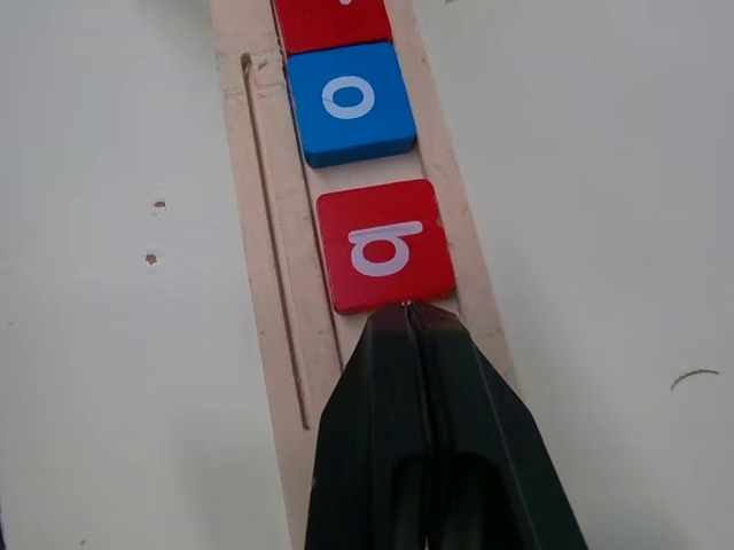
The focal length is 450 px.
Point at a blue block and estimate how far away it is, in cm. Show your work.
Pixel: (350, 96)
Edge pixels: (296, 114), (406, 93)
Span in pixels = √((406 − 296)² + (114 − 93)²) = 112 px
Real span ≈ 3.0 cm
Depth = focal length × real span / span in pixels = 450 × 3.0 / 112 = 12.1 cm
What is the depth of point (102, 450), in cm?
11.8
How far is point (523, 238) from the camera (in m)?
0.13
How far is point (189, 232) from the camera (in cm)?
13.1
